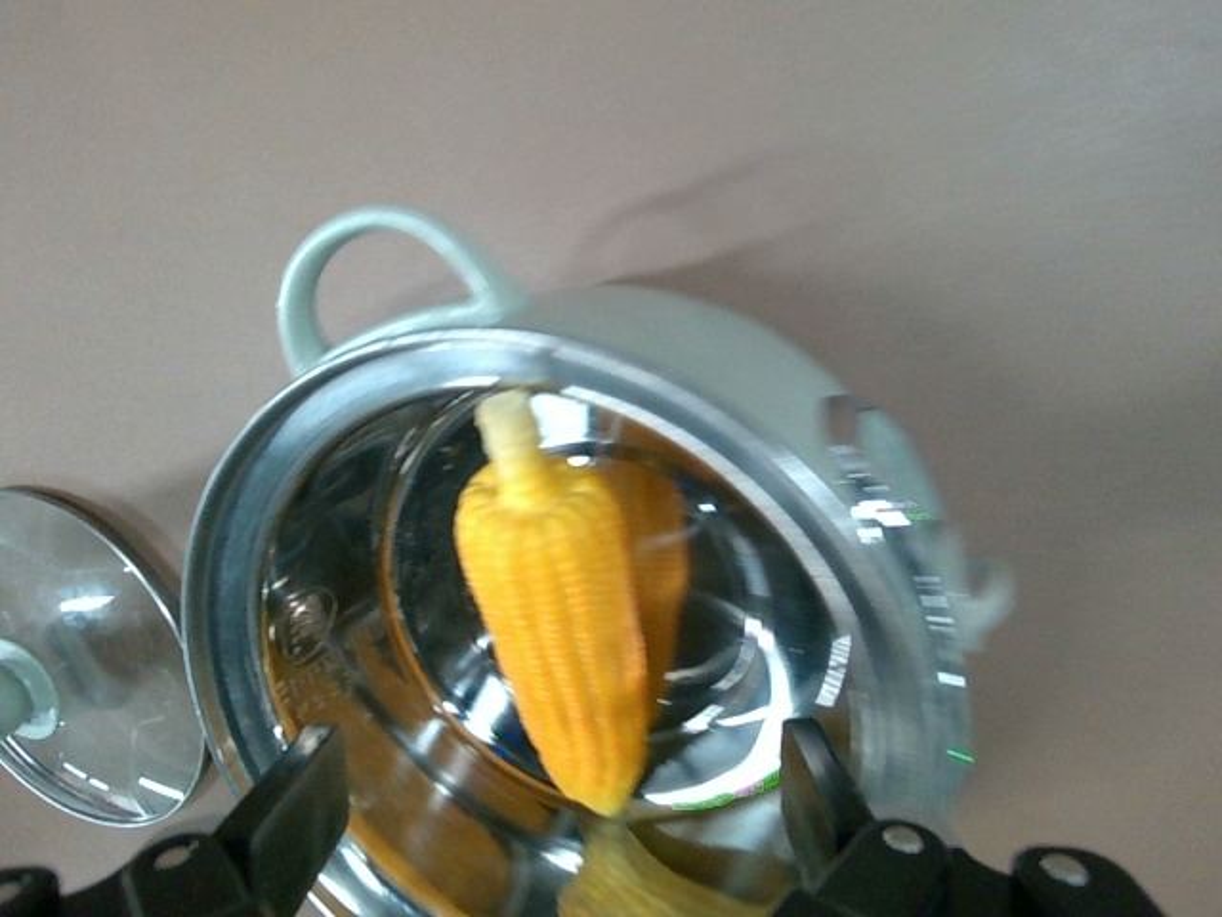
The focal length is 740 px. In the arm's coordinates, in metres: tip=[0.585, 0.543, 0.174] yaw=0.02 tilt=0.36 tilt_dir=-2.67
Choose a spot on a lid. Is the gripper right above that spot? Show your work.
Lid: at (100, 726)
Going straight down, the gripper lands at: (692, 533)
Gap right in the picture ≈ -0.365 m
Gap up in the picture ≈ -0.169 m
Picture right, in the arm's axes = (cos(yaw), sin(yaw)) = (cos(0.02), sin(0.02)) = (1.000, 0.020)
Picture up, in the arm's axes = (-sin(yaw), cos(yaw)) = (-0.020, 1.000)
Move = gap right * picture right + gap up * picture up = -0.365 * (1.000, 0.020) + (-0.169) * (-0.020, 1.000) = (-0.362, -0.176) m
Goal = tip + move = (0.585, 0.543) + (-0.362, -0.176) = (0.223, 0.367) m
Length of the move = sqrt((-0.362)^2 + (-0.176)^2) = 0.403 m
Lined up (within 0.02 m)? 0.403 >= 0.02, so no
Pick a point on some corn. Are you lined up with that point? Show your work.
Corn: at (541, 539)
Going straight down, the gripper lands at: (692, 533)
Gap right in the picture ≈ -0.032 m
Gap up in the picture ≈ 0.020 m
Picture right, in the arm's axes = (cos(yaw), sin(yaw)) = (cos(0.02), sin(0.02)) = (1.000, 0.020)
Picture up, in the arm's axes = (-sin(yaw), cos(yaw)) = (-0.020, 1.000)
Move = gap right * picture right + gap up * picture up = -0.032 * (1.000, 0.020) + 0.020 * (-0.020, 1.000) = (-0.032, 0.019) m
Goal = tip + move = (0.585, 0.543) + (-0.032, 0.019) = (0.553, 0.562) m
Length of the move = sqrt((-0.032)^2 + 0.019^2) = 0.037 m
Lined up (within 0.02 m)? 0.037 >= 0.02, so no
